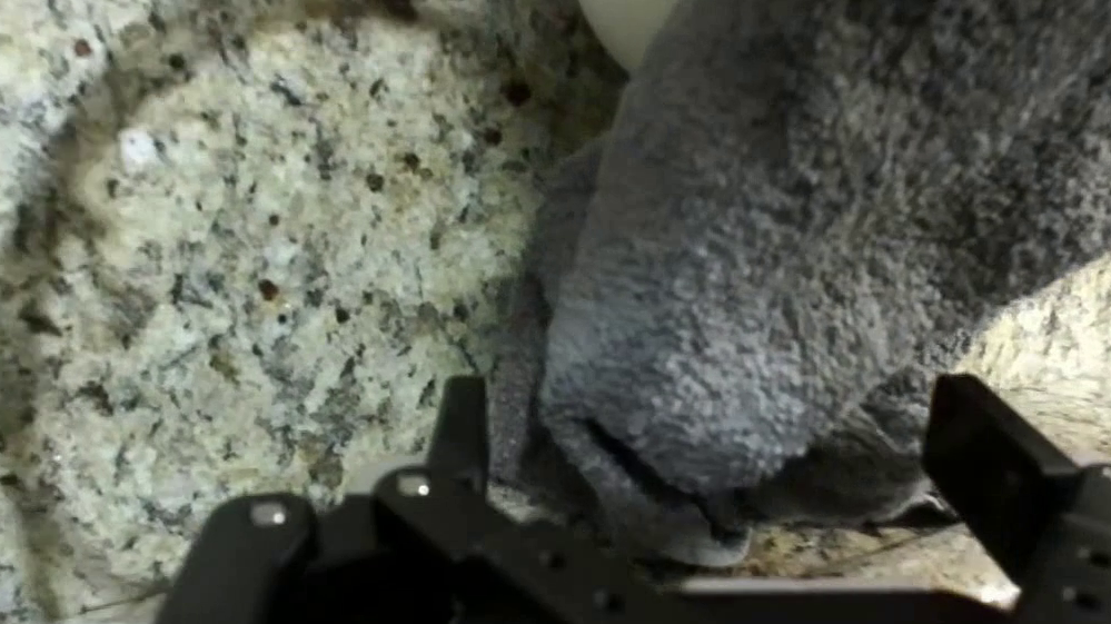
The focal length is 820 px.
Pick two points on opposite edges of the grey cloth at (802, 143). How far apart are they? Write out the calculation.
Actual size ≈ 8.9 cm
Edges: (657, 36), (1014, 299)
Size in pixels = sqrt((1014 - 657)^2 + (299 - 36)^2) = 443 px
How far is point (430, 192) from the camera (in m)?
0.23
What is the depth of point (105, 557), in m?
0.22
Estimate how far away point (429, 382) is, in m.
0.25
